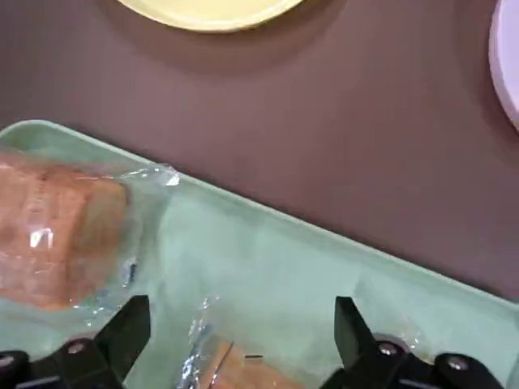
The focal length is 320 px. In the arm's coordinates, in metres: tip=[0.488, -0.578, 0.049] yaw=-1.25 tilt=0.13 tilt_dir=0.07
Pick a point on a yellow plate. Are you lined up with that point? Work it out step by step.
Yellow plate: pixel (197, 15)
Where the gripper would land: (247, 276)
Offset right in the picture: about -0.031 m
Offset up in the picture: about 0.165 m
Picture right, in the arm's axes = (cos(yaw), sin(yaw)) = (cos(-1.25), sin(-1.25)) = (0.315, -0.949)
Picture up, in the arm's axes = (-sin(yaw), cos(yaw)) = (0.949, 0.315)
Move = offset right * picture right + offset up * picture up = -0.031 * (0.315, -0.949) + 0.165 * (0.949, 0.315) = (0.147, 0.081) m
Target = tip + move = (0.488, -0.578) + (0.147, 0.081) = (0.635, -0.497) m
Distance to move = sqrt(0.147^2 + 0.081^2) = 0.168 m
Lined up (within 0.02 m)? 0.168 >= 0.02, so no
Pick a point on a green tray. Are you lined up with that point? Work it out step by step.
Green tray: pixel (276, 269)
Where the gripper would land: (247, 276)
Offset right in the picture: about 0.020 m
Offset up in the picture: about 0.004 m
Picture right, in the arm's axes = (cos(yaw), sin(yaw)) = (cos(-1.25), sin(-1.25)) = (0.315, -0.949)
Picture up, in the arm's axes = (-sin(yaw), cos(yaw)) = (0.949, 0.315)
Move = offset right * picture right + offset up * picture up = 0.020 * (0.315, -0.949) + 0.004 * (0.949, 0.315) = (0.010, -0.018) m
Target = tip + move = (0.488, -0.578) + (0.010, -0.018) = (0.498, -0.596) m
Distance to move = sqrt(0.010^2 + (-0.018)^2) = 0.021 m
Lined up (within 0.02 m)? 0.021 >= 0.02, so no
